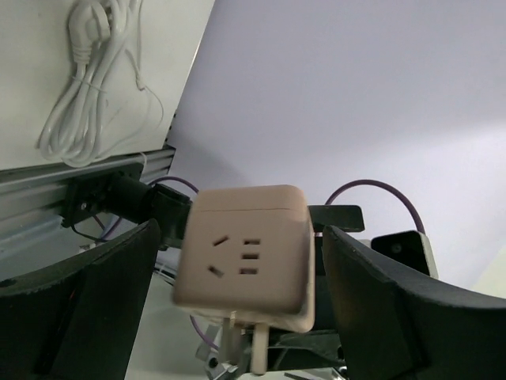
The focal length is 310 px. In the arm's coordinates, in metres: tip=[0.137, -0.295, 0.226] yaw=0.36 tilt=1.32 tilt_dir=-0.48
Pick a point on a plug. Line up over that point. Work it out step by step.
Plug: at (247, 269)
Spot straight below the gripper: (207, 216)
Gap right in the image ≈ -0.009 m (as if seen from straight overhead; perspective puts the point's pixel right of the landing spot)
Gap up in the image ≈ 0.025 m (as if seen from straight overhead; perspective puts the point's pixel below the landing spot)
Image right, in the arm's axes = (cos(yaw), sin(yaw)) = (cos(0.36), sin(0.36)) = (0.936, 0.352)
Image up, in the arm's axes = (-sin(yaw), cos(yaw)) = (-0.352, 0.936)
Move = gap right × image right + gap up × image up = -0.009 × (0.936, 0.352) + 0.025 × (-0.352, 0.936) = (-0.017, 0.020) m
Target = tip + move = (0.137, -0.295) + (-0.017, 0.020) = (0.120, -0.275) m
Distance to move = √((-0.017)² + 0.020²) = 0.026 m
Lined up before the move (within 0.02 m)? 0.026 ≥ 0.02, so no
